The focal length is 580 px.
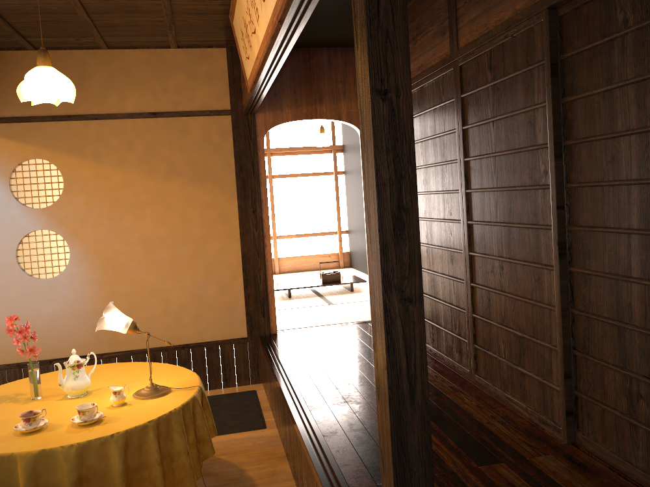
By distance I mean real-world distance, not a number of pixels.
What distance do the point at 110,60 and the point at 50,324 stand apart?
7.57 ft

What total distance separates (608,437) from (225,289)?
11.3ft

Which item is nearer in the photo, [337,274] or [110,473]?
[110,473]

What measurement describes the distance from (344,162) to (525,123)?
6.81 meters

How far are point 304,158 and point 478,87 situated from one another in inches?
424

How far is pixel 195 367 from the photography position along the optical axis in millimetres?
5164

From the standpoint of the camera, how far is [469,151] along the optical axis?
3.46 meters

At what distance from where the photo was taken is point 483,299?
344 centimetres

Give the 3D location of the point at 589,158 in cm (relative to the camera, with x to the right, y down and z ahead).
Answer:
(113, -36, 247)

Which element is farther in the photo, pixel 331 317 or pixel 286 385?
pixel 331 317

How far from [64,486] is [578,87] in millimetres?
2766

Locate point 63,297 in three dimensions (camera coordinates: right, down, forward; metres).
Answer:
(-2.22, 0.45, 4.90)

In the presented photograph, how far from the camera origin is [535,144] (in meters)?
2.77

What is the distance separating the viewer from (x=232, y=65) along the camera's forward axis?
16.6 ft

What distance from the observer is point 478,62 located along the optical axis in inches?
128

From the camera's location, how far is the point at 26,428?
2601mm

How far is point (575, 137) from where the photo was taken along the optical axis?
2.54 m

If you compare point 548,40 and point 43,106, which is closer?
point 548,40

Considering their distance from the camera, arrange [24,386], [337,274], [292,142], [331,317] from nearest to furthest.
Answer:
[24,386]
[331,317]
[337,274]
[292,142]

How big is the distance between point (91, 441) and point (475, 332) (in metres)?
2.24

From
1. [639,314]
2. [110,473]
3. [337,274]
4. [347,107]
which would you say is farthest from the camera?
[337,274]

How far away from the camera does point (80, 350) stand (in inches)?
195

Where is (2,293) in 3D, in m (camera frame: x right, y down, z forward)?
(-2.69, 0.42, 4.80)
